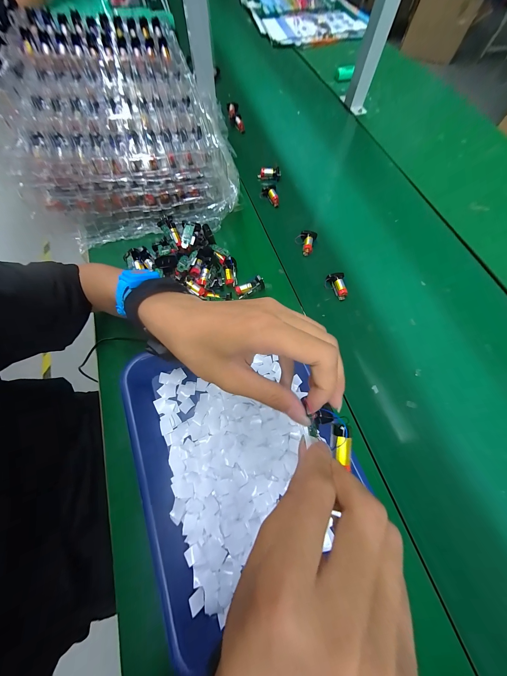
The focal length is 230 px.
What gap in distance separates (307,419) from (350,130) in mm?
945

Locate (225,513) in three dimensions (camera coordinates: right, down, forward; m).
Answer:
(-0.033, 0.210, 0.273)

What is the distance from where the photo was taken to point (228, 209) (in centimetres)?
43.9

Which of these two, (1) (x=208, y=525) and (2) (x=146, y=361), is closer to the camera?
(1) (x=208, y=525)

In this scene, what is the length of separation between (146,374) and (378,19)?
93.2 centimetres

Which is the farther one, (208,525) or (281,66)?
(281,66)

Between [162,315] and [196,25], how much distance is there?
786 millimetres

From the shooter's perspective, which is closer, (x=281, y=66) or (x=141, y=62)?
(x=141, y=62)

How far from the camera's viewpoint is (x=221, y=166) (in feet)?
1.34

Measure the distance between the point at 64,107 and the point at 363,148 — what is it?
0.79 m

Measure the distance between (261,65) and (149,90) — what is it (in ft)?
2.43

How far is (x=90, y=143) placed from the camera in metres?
0.37

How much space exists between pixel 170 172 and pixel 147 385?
34.1 centimetres

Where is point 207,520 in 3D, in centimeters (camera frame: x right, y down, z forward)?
(-5.5, 21.7, 27.1)

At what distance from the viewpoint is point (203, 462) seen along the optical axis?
11.52 inches

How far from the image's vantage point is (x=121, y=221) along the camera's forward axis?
419mm

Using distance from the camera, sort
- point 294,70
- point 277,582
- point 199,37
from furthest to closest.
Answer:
point 294,70 > point 199,37 > point 277,582

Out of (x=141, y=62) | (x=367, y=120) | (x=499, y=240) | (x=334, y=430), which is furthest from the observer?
(x=367, y=120)

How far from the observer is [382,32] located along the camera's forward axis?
54.8 cm

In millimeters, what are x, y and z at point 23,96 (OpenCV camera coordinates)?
(-387, -407, 383)

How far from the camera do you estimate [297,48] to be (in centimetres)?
80.2

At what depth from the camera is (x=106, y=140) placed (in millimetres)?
378

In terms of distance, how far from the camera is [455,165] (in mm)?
634
